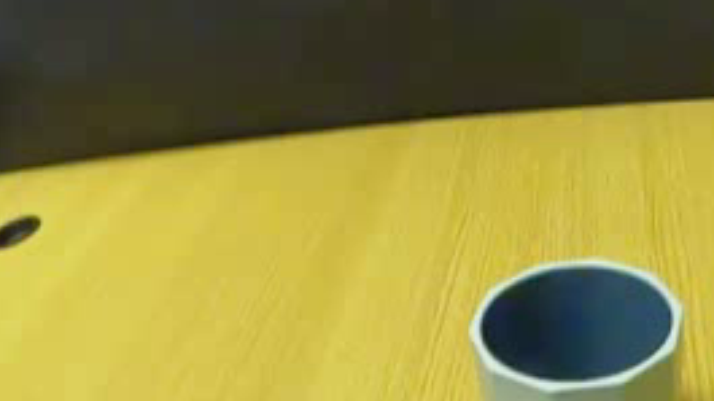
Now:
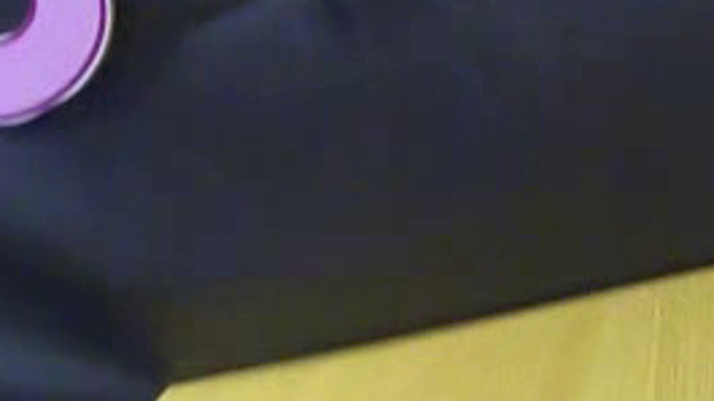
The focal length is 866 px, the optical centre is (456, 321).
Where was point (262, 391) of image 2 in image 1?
[83, 180]
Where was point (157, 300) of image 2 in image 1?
[1, 88]
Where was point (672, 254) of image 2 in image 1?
[477, 97]
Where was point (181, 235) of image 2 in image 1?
[41, 27]
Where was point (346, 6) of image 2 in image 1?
out of view
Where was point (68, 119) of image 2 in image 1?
out of view
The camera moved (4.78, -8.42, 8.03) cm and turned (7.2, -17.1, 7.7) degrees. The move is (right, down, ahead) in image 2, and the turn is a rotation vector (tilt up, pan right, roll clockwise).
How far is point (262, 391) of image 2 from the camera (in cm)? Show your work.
Same point in image 1: (83, 180)
Lens distortion: too large to triangulate
Estimated depth ≈ 75.4 cm
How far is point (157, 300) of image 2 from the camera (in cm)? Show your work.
Same point in image 1: (1, 88)
Lens distortion: too large to triangulate
Estimated depth ≈ 73.3 cm
